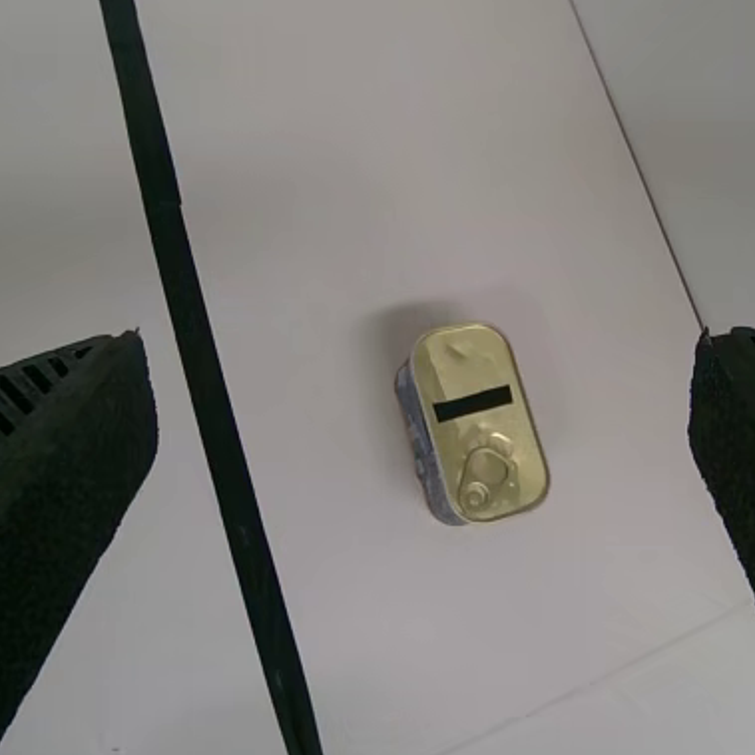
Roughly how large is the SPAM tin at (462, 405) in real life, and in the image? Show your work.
Actual size ~ 10.0 cm
Edges: (438, 328), (499, 519)
Size in pixels = sqrt((499 - 438)**2 + (519 - 328)**2) = 201 px
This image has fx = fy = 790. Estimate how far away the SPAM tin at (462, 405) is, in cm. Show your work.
Distance = focal length * actual size / size in pixels = 790 * 10.0 / 201 = 39.3 cm
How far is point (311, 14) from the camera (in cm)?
50.2
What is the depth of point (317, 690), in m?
0.374
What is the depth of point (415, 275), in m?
0.465
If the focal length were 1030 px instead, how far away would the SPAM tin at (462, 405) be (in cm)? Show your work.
Distance = focal length * actual size / size in pixels = 1030 * 10.0 / 201 = 51.2 cm
